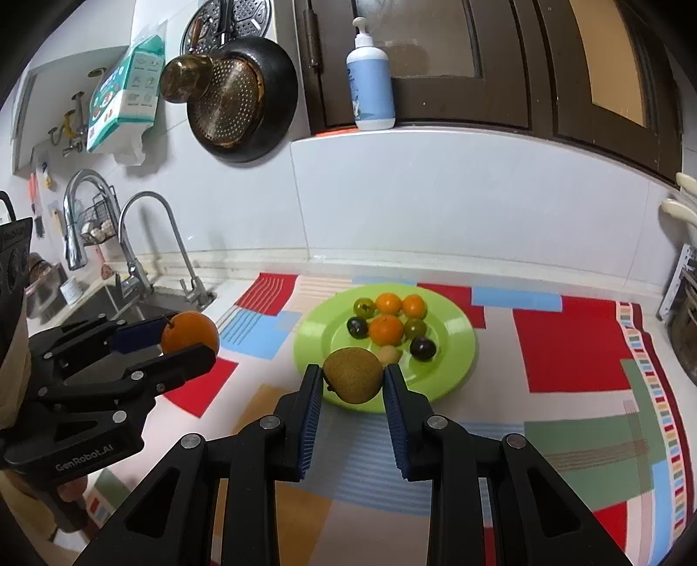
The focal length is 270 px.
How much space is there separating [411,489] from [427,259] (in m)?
0.32

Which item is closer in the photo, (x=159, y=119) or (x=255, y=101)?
(x=255, y=101)

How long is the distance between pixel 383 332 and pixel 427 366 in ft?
0.21

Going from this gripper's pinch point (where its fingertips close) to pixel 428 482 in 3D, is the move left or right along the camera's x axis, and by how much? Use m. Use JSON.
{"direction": "right", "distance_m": 0.063}

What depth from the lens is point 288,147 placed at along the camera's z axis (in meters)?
0.36

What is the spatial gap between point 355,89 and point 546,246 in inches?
14.13

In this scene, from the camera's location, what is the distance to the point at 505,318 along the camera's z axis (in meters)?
0.34

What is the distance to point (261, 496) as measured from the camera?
0.05 metres

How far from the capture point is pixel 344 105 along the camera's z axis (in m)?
0.35

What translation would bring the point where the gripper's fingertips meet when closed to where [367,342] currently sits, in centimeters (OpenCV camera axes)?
(1.7, 1.8, 20.3)

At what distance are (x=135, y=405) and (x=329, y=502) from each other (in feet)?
0.58

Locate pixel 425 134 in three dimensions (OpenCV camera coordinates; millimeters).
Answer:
(96, -217, 295)

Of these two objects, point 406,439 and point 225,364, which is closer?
point 406,439

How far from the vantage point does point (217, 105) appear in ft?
0.96

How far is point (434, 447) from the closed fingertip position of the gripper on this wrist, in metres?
0.07

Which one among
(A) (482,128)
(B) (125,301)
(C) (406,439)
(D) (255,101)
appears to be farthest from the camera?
(B) (125,301)

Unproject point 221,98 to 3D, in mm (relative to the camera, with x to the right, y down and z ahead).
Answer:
(-199, -304, 284)

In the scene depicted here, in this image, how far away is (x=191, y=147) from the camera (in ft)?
1.29

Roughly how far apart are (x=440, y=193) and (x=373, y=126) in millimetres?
134

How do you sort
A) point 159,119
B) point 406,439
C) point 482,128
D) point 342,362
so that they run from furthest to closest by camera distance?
point 159,119, point 482,128, point 342,362, point 406,439

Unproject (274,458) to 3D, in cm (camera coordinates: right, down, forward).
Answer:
(-2.2, 4.5, 6.4)

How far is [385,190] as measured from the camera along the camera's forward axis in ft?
1.18

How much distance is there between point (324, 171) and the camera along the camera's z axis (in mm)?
367

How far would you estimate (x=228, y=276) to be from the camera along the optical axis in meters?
0.54

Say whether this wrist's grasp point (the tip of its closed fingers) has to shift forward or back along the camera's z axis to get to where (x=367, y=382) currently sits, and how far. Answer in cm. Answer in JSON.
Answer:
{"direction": "back", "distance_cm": 2.3}

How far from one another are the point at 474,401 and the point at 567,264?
0.28 metres
